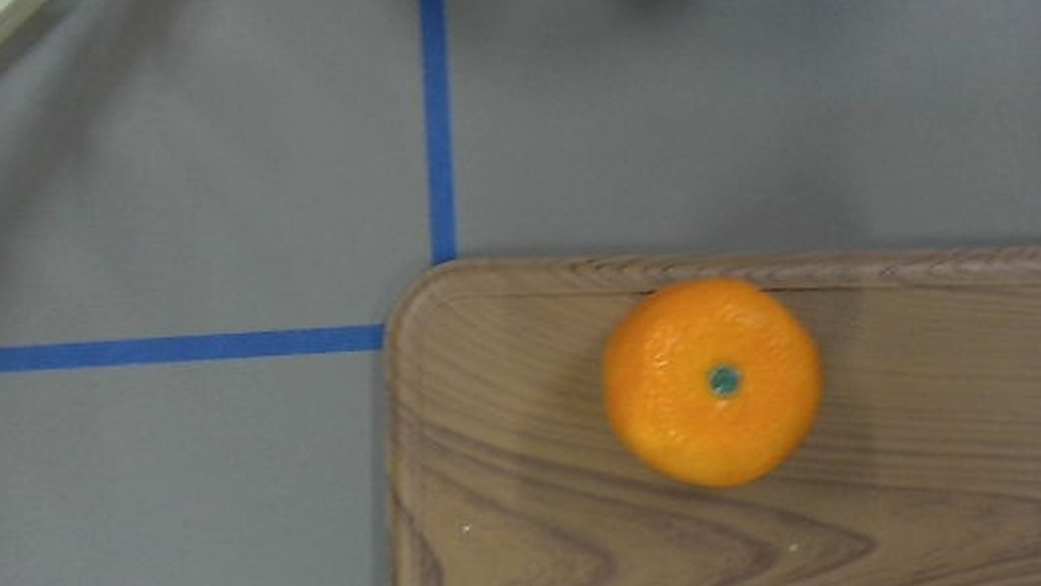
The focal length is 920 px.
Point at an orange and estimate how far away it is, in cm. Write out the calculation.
Location: (710, 366)
Opposite edges: (635, 306), (785, 456)
Size in pixels = sqrt((785 - 635)**2 + (456 - 306)**2) = 212 px
True size ~ 6.8 cm
Depth = focal length * true size / size in pixels = 920 * 6.8 / 212 = 29.5 cm
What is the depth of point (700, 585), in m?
0.342
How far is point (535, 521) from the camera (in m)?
0.345
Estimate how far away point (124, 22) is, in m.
0.369
